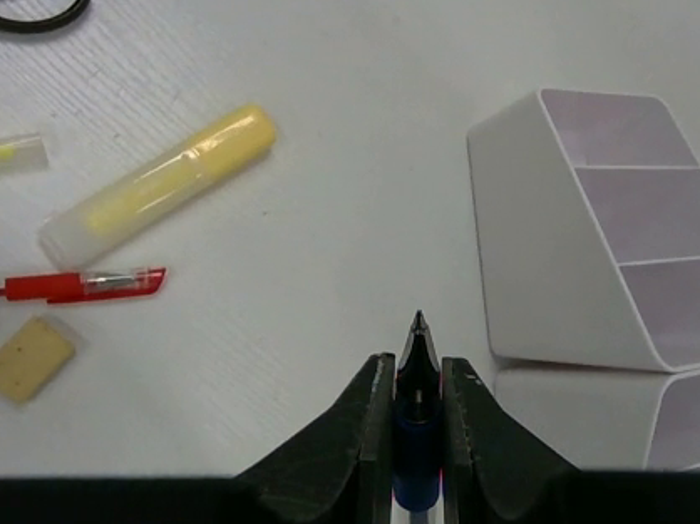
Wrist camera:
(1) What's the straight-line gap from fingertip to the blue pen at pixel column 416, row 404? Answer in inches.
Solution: The blue pen at pixel column 416, row 404 is 0.9 inches away.
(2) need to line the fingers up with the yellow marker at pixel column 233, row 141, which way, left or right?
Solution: Looks like left.
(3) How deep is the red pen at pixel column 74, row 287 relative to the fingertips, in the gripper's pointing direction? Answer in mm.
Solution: Something like 103 millimetres.
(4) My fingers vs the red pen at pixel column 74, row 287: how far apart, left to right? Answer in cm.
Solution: Probably 15.1 centimetres to the left.
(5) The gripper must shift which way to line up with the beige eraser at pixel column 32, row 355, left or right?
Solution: The beige eraser at pixel column 32, row 355? left.
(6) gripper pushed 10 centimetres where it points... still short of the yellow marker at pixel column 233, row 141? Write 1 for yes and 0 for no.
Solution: 1
